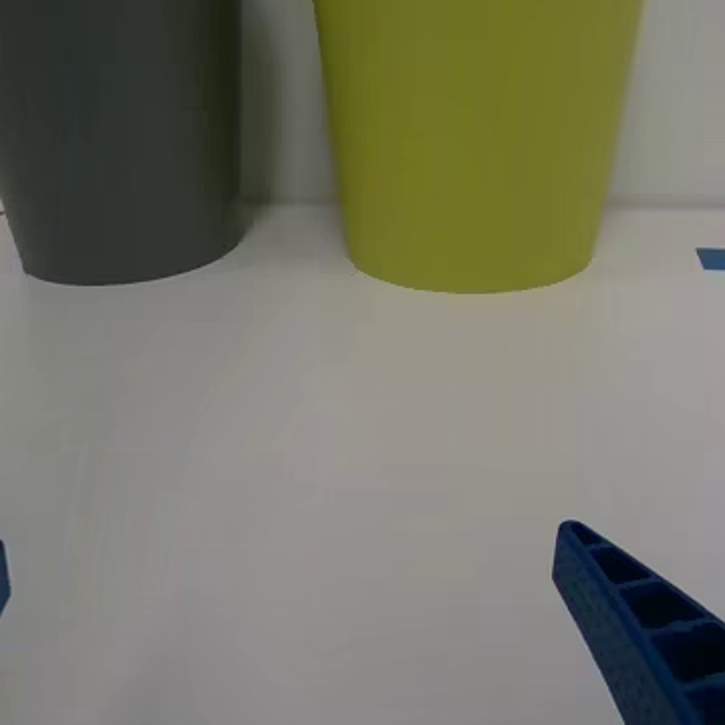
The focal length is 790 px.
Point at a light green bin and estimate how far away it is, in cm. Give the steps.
Location: (478, 37)
Edge pixels: (324, 74), (633, 44)
Apparent size = √((633 - 324)² + (74 - 44)²) = 310 px
Physical size ≈ 16.7 cm
Distance = focal length × physical size / apparent size = 790 × 16.7 / 310 = 42.6 cm
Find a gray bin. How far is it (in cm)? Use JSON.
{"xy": [99, 61], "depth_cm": 44.0}
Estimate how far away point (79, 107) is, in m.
0.451
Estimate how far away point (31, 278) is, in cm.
52.7
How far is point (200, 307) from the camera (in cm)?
46.5
